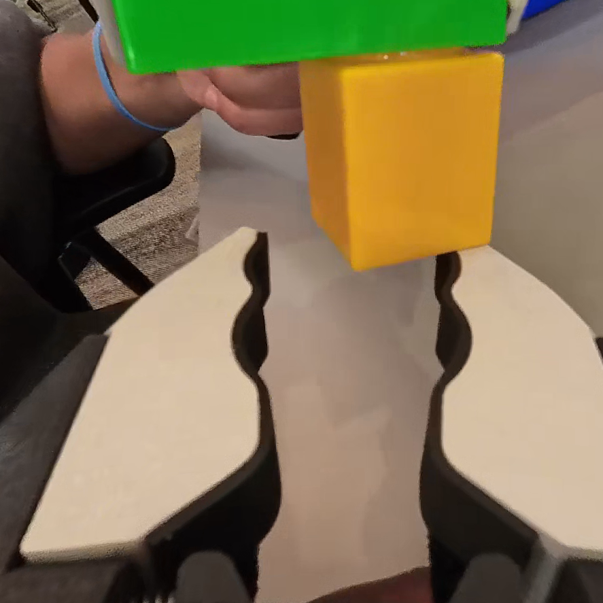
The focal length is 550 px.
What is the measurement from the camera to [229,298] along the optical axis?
0.337ft

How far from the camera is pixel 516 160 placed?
0.249m

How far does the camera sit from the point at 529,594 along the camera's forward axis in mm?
66

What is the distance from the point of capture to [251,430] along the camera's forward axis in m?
0.077

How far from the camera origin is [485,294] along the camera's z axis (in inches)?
3.92
